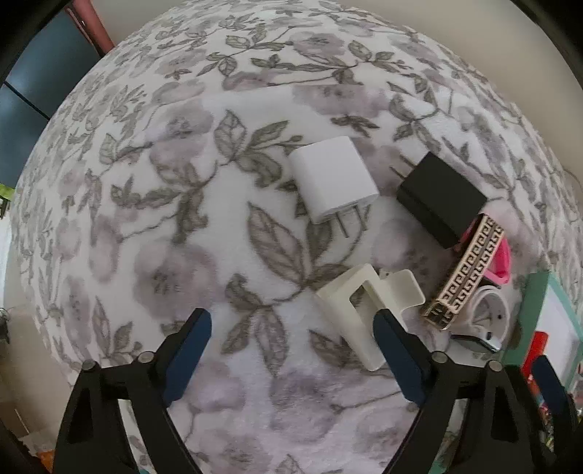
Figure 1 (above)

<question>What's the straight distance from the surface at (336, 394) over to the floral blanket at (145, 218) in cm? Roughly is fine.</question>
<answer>Just about 18 cm.</answer>
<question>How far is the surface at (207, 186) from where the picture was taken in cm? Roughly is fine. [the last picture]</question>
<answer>Somewhere near 14 cm.</answer>
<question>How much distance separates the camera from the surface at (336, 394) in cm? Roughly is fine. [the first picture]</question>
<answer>It's about 12 cm away.</answer>
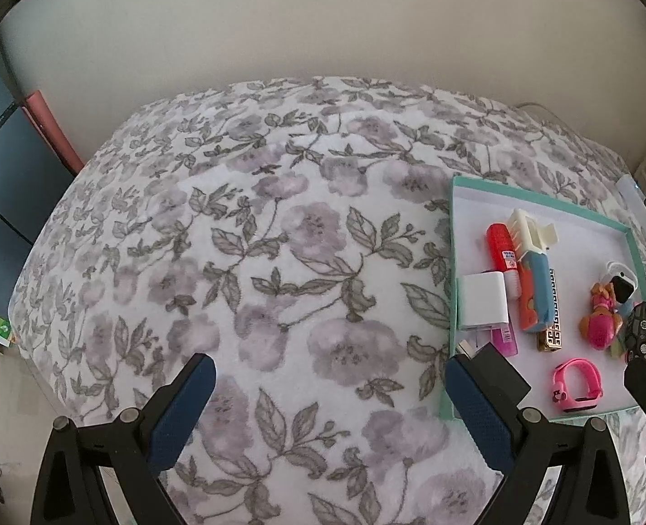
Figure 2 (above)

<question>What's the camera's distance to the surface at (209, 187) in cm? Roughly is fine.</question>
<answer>Close to 34 cm.</answer>
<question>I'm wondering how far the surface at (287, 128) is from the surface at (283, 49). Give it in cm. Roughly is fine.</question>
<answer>roughly 26 cm</answer>
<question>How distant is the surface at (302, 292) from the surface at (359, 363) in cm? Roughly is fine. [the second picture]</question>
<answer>It's about 8 cm.</answer>
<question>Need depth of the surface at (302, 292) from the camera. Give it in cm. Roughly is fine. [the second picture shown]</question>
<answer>Depth: 25 cm.</answer>
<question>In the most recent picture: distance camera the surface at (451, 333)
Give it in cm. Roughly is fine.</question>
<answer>The camera is 19 cm from the surface at (451, 333).</answer>
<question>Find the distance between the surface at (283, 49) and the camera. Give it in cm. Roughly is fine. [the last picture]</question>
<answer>The camera is 45 cm from the surface at (283, 49).</answer>
